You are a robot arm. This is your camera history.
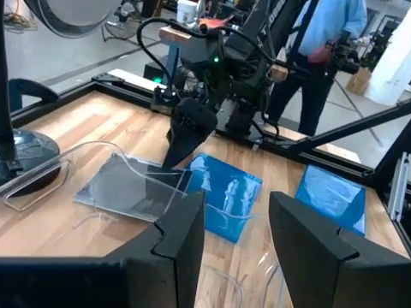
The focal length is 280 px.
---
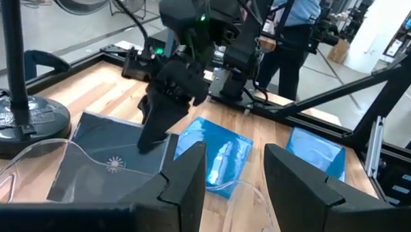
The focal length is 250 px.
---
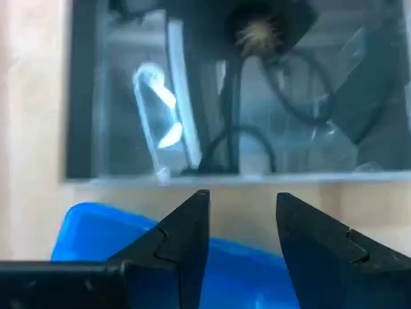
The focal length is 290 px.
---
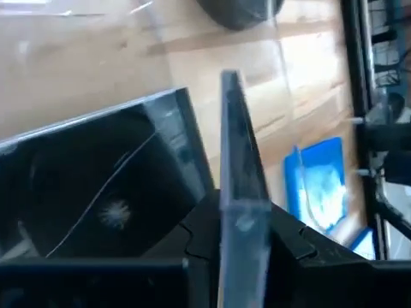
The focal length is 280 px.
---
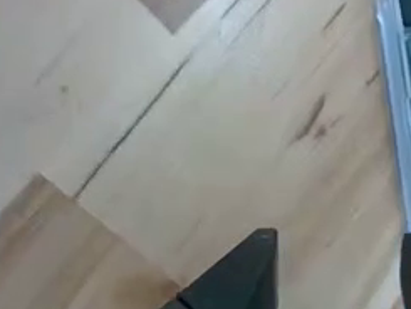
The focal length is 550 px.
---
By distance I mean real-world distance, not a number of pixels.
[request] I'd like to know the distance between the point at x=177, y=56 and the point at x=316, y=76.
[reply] 3.5 centimetres
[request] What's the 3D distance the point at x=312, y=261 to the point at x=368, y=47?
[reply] 5.7 centimetres
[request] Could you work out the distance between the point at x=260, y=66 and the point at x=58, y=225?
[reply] 5.7 centimetres
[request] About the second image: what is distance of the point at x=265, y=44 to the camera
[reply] 147.2 centimetres
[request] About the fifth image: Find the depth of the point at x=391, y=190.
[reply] 14.1 centimetres
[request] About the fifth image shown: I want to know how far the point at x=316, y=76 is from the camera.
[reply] 13.4 centimetres
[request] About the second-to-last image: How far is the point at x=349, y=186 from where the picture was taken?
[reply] 52.1 centimetres
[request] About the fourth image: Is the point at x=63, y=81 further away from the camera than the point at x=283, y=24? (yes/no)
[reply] no
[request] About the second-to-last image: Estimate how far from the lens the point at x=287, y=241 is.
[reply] 6.6 centimetres
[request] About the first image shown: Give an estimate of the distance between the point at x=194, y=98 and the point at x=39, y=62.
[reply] 306.0 centimetres
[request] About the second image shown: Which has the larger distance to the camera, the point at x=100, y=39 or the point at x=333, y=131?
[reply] the point at x=100, y=39
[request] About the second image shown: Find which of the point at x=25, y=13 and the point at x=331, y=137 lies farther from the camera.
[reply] the point at x=25, y=13
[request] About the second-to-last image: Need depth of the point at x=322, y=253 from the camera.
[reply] 6.0 centimetres
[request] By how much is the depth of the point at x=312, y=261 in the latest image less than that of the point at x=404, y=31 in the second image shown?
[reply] 398.6 centimetres
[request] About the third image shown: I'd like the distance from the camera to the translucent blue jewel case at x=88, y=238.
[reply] 11.3 centimetres
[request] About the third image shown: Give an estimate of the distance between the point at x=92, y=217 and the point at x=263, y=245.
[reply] 6.9 centimetres
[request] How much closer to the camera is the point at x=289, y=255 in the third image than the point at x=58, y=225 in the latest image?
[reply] 2.7 centimetres
